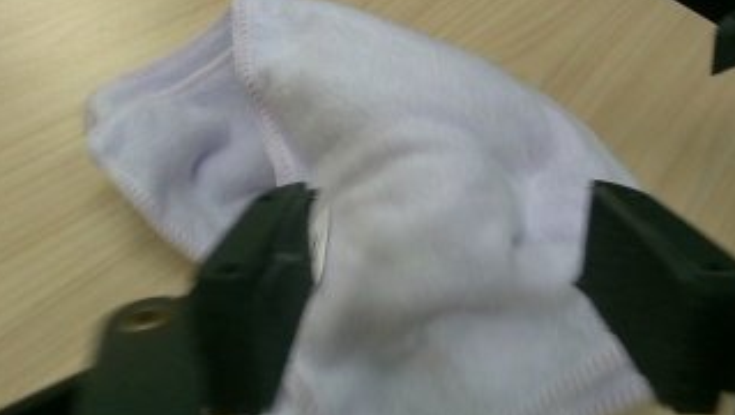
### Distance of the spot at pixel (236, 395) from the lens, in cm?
About 7.3 cm.

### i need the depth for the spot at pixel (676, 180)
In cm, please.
About 28.3 cm.

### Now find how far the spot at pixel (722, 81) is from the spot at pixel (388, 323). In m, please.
About 0.325 m.

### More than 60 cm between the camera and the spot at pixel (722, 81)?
No.

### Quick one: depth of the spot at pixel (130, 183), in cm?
About 20.6 cm.

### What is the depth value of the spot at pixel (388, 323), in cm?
About 18.7 cm.

